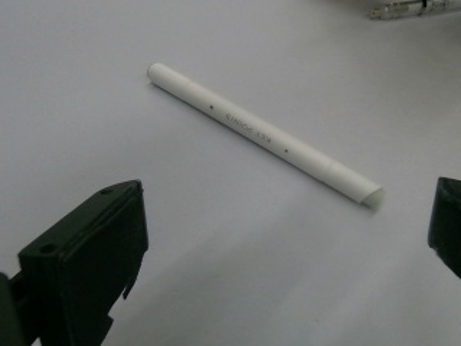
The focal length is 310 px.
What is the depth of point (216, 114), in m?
0.17
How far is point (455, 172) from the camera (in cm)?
17.5
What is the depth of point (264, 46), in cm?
22.3
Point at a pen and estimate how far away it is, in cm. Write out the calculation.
Pixel: (267, 134)
Endpoints: (149, 66), (380, 201)
Size in pixels = √((380 − 149)² + (201 − 66)²) = 268 px
Actual size ≈ 14.5 cm
Distance from the camera = focal length × actual size ÷ size in pixels = 310 × 14.5 ÷ 268 = 16.8 cm
